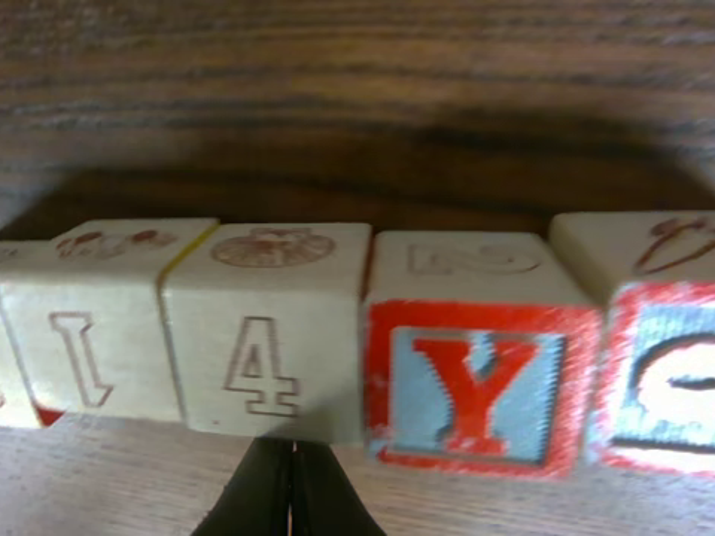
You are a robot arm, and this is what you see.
Q1. Is the red-numbered block at (486, 319) wider than 40 mm in width?
a) Yes
b) No
A1. b) No

Q2. Relative to the red-marked end block at (681, 416), tell me if the red-numbered block at (486, 319) is right or left in the image.
a) right
b) left
A2. b) left

Q3. If someone slid the red-marked end block at (681, 416) over to the red-numbered block at (486, 319), would it travel up or down in the frame?
a) up
b) down
A3. a) up

